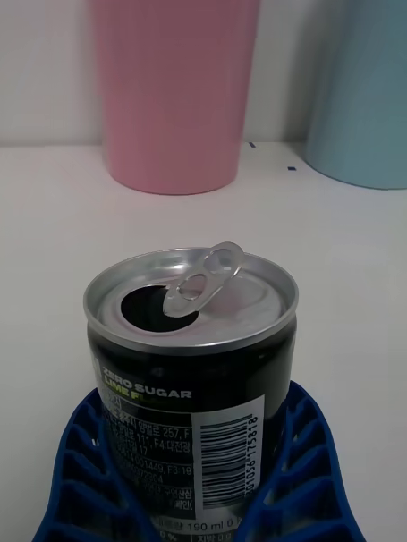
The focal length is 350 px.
Comparing the point at (x=355, y=241) and the point at (x=26, y=269), the more distant object is the point at (x=355, y=241).
The depth of the point at (x=121, y=189) is 15.1 inches.
From the point at (x=26, y=269) to the point at (x=8, y=344) it is 3.1 inches.
The distance between the lens and the point at (x=74, y=131) is 17.6 inches.
Comparing the point at (x=75, y=114) with the point at (x=114, y=72), the object at greater depth is the point at (x=75, y=114).
From the lens, the point at (x=8, y=344) is about 8.2 inches away.
